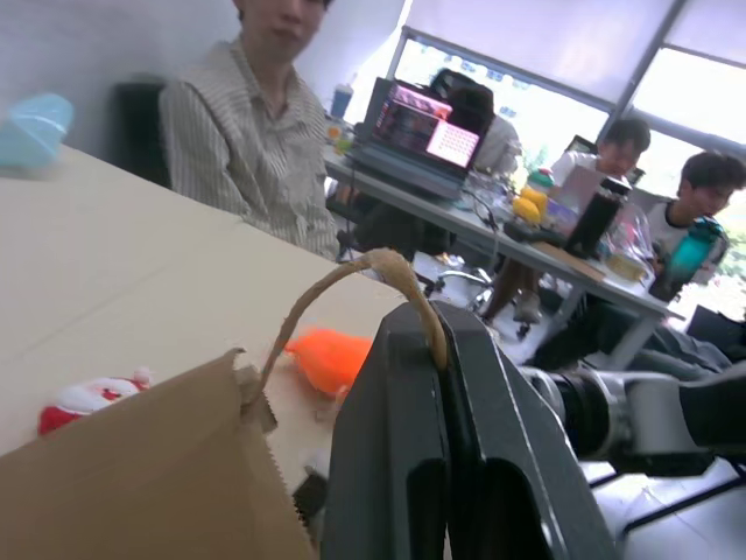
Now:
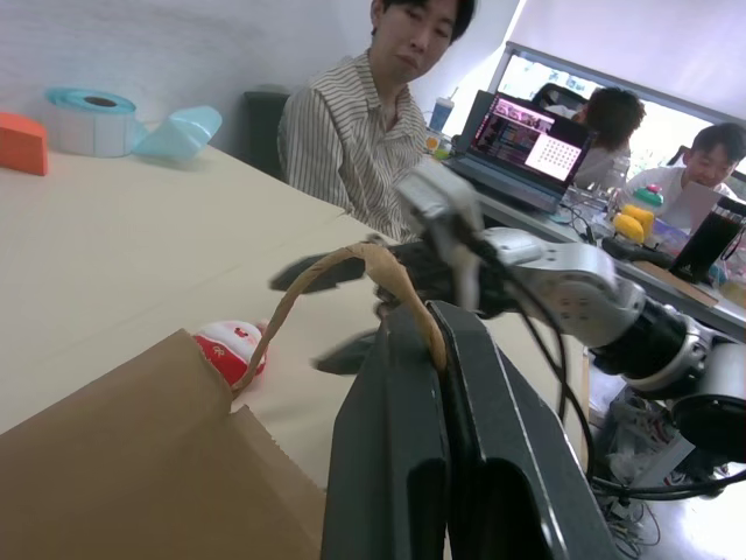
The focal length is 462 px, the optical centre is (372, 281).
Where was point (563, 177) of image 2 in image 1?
[464, 164]
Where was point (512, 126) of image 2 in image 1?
[412, 114]
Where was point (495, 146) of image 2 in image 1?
[397, 134]
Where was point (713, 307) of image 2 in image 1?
[602, 281]
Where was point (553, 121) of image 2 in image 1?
[450, 108]
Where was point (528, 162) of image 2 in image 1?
[430, 149]
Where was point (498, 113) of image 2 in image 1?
[397, 101]
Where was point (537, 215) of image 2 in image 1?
[441, 202]
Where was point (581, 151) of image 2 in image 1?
[478, 137]
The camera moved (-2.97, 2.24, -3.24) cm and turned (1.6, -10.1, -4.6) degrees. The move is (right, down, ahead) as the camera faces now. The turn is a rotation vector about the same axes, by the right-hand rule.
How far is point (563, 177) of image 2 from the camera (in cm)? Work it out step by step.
Same point in image 1: (464, 164)
Lens distortion: small
Without the rotation = (464, 164) rotated by (-1.6, 10.1, 4.6) degrees = (561, 183)
Shift in y = 183 − 177 = 6 px, too small to triangulate
Estimated depth ≈ 118.9 cm
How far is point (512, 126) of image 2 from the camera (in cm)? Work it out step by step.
Same point in image 1: (412, 114)
Lens distortion: small
Without the rotation = (412, 114) rotated by (-1.6, 10.1, 4.6) degrees = (509, 130)
Shift in y = 130 − 126 = 4 px, too small to triangulate
Estimated depth ≈ 122.6 cm
